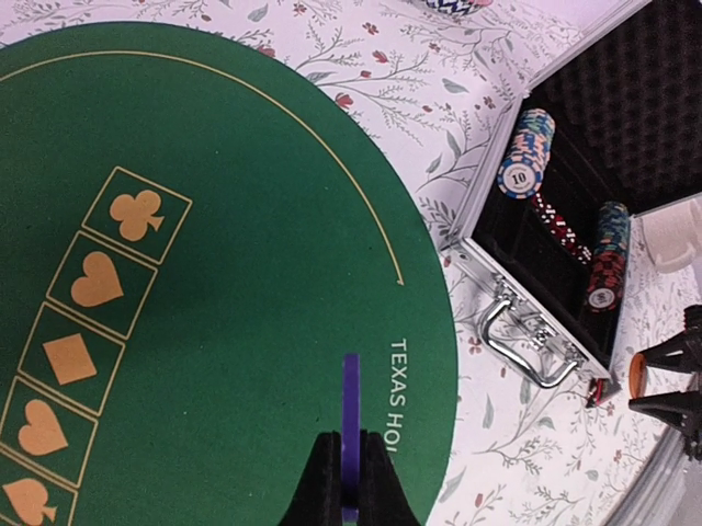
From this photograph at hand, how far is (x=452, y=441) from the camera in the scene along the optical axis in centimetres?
22.7

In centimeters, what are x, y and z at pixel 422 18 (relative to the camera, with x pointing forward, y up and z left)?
(34.9, 26.6, -8.3)

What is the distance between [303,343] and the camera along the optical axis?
20.9 cm

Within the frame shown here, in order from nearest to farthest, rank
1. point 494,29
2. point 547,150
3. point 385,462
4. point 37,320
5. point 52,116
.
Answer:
point 385,462 → point 37,320 → point 52,116 → point 547,150 → point 494,29

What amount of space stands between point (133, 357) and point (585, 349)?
322 millimetres

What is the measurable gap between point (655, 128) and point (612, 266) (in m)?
0.148

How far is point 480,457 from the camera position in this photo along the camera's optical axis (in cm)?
23.5

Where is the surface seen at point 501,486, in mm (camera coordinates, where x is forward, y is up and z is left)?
(235, -175, -119)

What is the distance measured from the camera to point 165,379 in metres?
0.175

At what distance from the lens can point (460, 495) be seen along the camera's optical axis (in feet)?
0.722

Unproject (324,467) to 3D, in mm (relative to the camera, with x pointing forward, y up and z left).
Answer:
(73, -46, 5)

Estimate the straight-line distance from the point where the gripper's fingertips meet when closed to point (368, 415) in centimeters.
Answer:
12.6

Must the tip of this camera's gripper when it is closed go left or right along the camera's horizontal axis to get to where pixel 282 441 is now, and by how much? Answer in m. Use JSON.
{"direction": "left", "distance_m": 0.037}

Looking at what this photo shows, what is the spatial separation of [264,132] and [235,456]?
0.201m

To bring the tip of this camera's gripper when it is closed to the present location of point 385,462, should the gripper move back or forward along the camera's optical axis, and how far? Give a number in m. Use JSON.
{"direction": "back", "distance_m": 0.018}

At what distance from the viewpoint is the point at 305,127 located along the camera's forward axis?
0.818ft

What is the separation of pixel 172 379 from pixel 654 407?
15.28 inches

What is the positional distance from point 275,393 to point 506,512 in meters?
0.210

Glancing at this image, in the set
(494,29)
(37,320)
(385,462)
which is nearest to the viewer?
(385,462)

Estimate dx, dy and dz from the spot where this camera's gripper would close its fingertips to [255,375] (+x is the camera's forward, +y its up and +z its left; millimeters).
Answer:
(100, -12, 51)

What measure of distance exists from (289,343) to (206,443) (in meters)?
0.073

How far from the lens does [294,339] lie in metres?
0.208

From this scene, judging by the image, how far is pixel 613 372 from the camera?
1.010ft

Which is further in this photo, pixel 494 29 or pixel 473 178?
pixel 494 29

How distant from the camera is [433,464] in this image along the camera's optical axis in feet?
0.715

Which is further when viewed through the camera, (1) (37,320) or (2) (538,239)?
(2) (538,239)

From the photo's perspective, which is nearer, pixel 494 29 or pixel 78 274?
pixel 78 274
